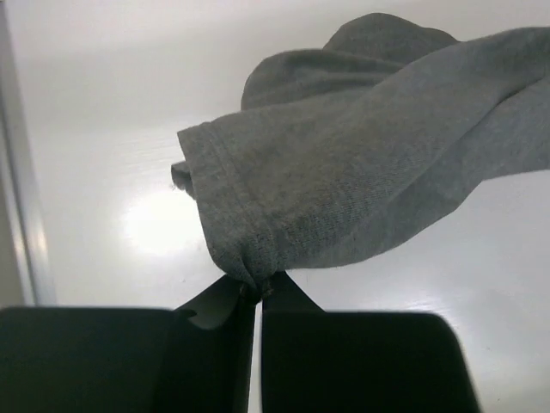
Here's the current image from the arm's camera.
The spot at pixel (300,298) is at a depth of 0.087 m.
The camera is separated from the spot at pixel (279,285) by 0.096 m.
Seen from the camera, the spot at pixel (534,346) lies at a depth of 0.476 m.
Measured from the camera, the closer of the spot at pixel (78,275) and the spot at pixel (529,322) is the spot at pixel (78,275).
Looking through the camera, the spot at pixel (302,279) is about 0.435 m away.
